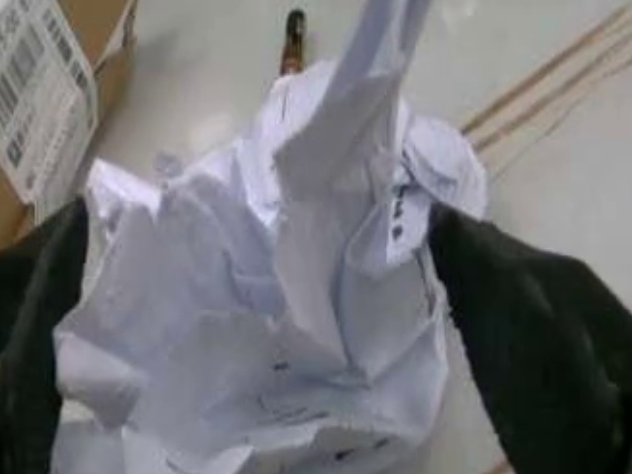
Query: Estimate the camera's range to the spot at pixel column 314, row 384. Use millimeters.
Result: Estimated at 132 millimeters.
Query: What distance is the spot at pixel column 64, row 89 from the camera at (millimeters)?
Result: Estimated at 259 millimeters.
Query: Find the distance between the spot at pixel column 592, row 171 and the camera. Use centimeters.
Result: 18.3 centimeters, roughly.
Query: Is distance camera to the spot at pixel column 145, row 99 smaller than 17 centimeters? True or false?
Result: False.
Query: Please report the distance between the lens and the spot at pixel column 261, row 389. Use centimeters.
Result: Around 12.8 centimeters.
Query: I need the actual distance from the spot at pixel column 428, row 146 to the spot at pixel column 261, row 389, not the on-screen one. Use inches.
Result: Just about 2.4 inches.
